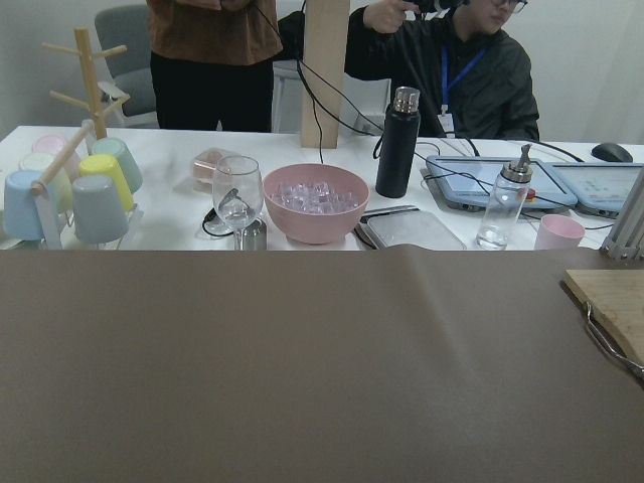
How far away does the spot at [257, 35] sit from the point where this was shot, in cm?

~134.7 cm

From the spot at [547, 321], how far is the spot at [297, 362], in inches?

~12.7 in

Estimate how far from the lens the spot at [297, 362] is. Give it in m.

~0.502 m

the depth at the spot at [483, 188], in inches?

~40.7 in

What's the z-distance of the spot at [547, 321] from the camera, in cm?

~58.7 cm

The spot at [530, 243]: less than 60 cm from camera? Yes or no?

No

